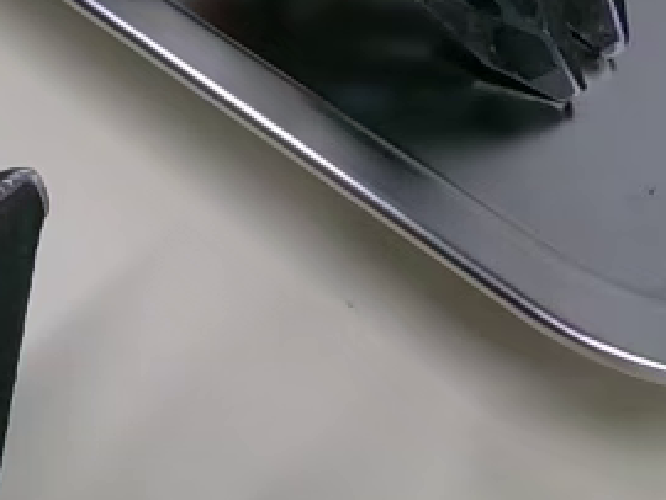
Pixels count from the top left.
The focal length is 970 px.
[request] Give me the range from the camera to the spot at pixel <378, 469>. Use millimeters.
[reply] Its depth is about 148 mm.
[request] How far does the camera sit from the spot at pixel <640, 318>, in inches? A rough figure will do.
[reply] The depth is 5 in.
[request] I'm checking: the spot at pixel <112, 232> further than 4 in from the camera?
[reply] Yes
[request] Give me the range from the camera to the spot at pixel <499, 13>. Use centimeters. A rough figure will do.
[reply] Somewhere near 17 cm.
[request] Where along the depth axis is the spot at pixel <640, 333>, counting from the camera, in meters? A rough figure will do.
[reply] 0.13 m.
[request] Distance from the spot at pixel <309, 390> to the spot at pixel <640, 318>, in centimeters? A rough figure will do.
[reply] 5 cm
